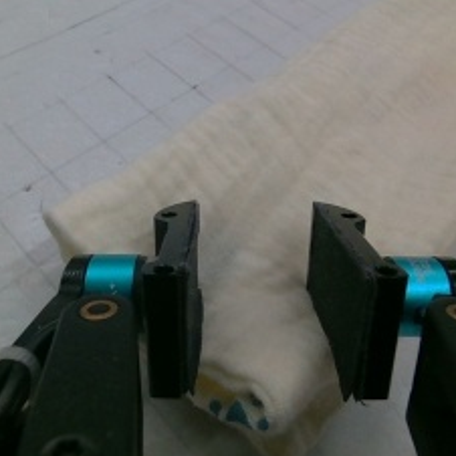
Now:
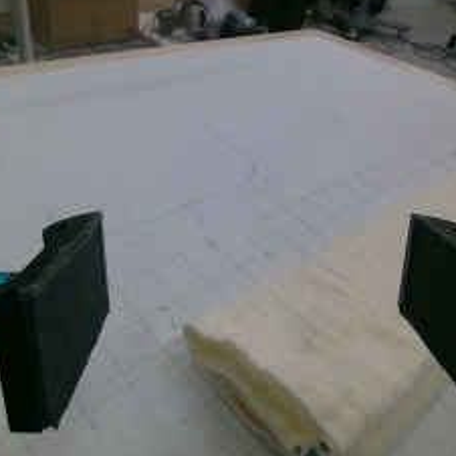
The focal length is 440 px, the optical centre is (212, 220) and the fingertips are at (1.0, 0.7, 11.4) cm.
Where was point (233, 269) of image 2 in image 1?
[141, 115]
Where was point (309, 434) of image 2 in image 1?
[226, 388]
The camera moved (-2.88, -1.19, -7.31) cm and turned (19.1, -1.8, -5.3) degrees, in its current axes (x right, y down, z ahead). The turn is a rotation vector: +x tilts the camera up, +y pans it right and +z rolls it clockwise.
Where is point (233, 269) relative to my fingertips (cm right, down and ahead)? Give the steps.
In image 1: (141, 115)
Lens distortion: small
With the camera's turn undone = (141, 115) rotated by (-19.1, 1.8, 5.3) degrees = (160, 258)
Shift in x = 160 − 233 = -73 px
Pixels from centre = 160 − 212 = -52 px
Depth = (focal length × move right − pixels from centre × move ahead) / shift = (440 × (-2.88) − (-52) × (-7.31)) / (-73) = (-1267.2 − 380.12) / (-73) = -1647.32 / (-73) = 22.6 cm
Right of the camera = (x − centre x) × depth / focal length = (233 − 212) × 22.6 / 440 = 1.1 cm
Down from the camera = (y − centre y) × depth / focal length = (269 − 220) × 22.6 / 440 = 2.5 cm
From the fingertips = (right, down, depth) − fingertips = (1.1, 2.5, 22.6) − (1.0, 0.7, 11.4) = (0.1, 1.8, 11.2) cm
Between the fingers? no
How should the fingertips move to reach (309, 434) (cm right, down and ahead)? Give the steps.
In image 1: (226, 388)
Lens distortion: small
With the camera's turn undone = (226, 388) rotated by (-19.1, 1.8, 5.3) degrees = (218, 591)
Shift in y = 591 − 434 = 157 px
Pixels from centre = 591 − 220 = 371 px
Depth = (focal length × move down − pixels from centre × move ahead) / shift = (440 × (-1.19) − 371 × (-7.31)) / 157 = (-523.6 − (-2712.01)) / 157 = 2188.41 / 157 = 13.9 cm
Right of the camera = (x − centre x) × depth / focal length = (309 − 212) × 13.9 / 440 = 3.1 cm
Down from the camera = (y − centre y) × depth / focal length = (434 − 220) × 13.9 / 440 = 6.8 cm
From the fingertips = (right, down, depth) − fingertips = (3.1, 6.8, 13.9) − (1.0, 0.7, 11.4) = (2.1, 6.1, 2.5) cm
Between the fingers? no
